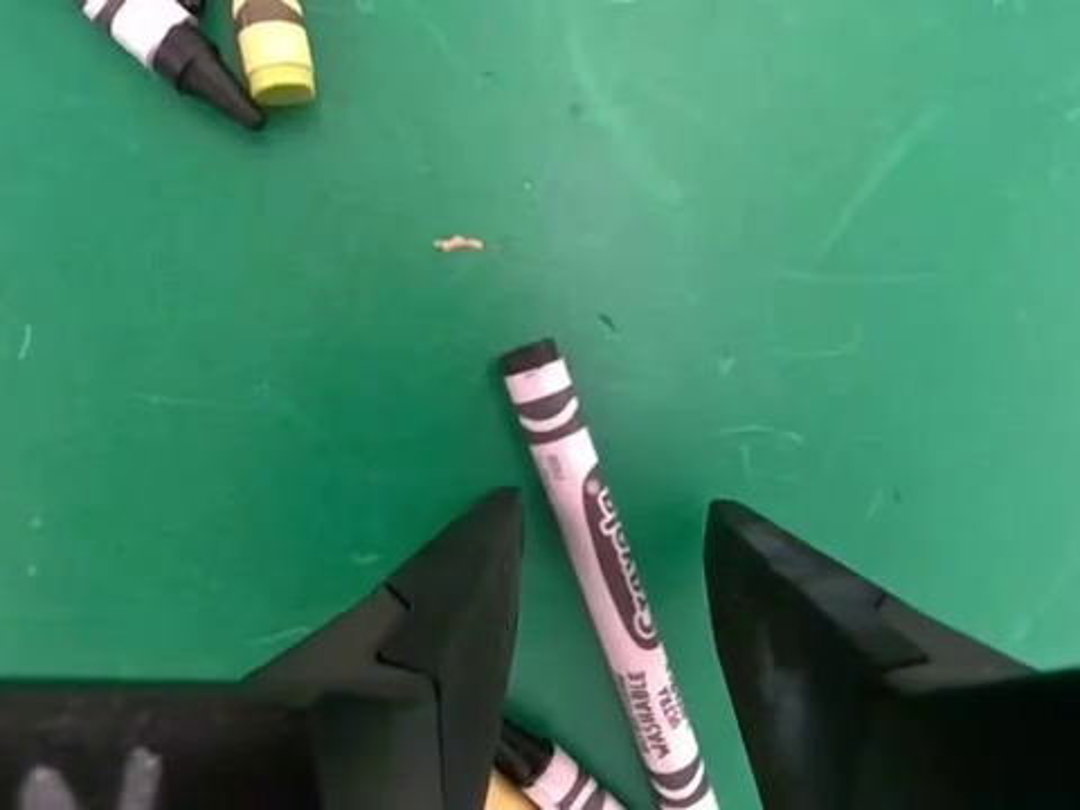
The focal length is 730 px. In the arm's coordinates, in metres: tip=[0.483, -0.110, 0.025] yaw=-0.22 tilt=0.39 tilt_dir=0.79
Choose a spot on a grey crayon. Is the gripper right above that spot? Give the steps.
Grey crayon: pixel (595, 561)
Going straight down, the gripper lands at: (597, 532)
Error right in the picture: about -0.004 m
Error up in the picture: about -0.002 m
Picture right, in the arm's axes = (cos(yaw), sin(yaw)) = (cos(-0.22), sin(-0.22)) = (0.976, -0.218)
Picture up, in the arm's axes = (-sin(yaw), cos(yaw)) = (0.218, 0.976)
Move = error right * picture right + error up * picture up = -0.004 * (0.976, -0.218) + (-0.002) * (0.218, 0.976) = (-0.004, -0.001) m
Goal = tip + move = (0.483, -0.110) + (-0.004, -0.001) = (0.479, -0.111) m
Distance to move = sqrt((-0.004)^2 + (-0.001)^2) = 0.004 m
Lined up (within 0.02 m)? 0.004 < 0.02, so yes
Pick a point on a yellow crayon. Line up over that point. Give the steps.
Yellow crayon: pixel (273, 52)
Going straight down, the gripper lands at: (597, 532)
Error right in the picture: about -0.045 m
Error up in the picture: about 0.062 m
Picture right, in the arm's axes = (cos(yaw), sin(yaw)) = (cos(-0.22), sin(-0.22)) = (0.976, -0.218)
Picture up, in the arm's axes = (-sin(yaw), cos(yaw)) = (0.218, 0.976)
Move = error right * picture right + error up * picture up = -0.045 * (0.976, -0.218) + 0.062 * (0.218, 0.976) = (-0.030, 0.070) m
Goal = tip + move = (0.483, -0.110) + (-0.030, 0.070) = (0.453, -0.040) m
Distance to move = sqrt((-0.030)^2 + 0.070^2) = 0.076 m
Already lined up (within 0.02 m)? 0.076 >= 0.02, so no
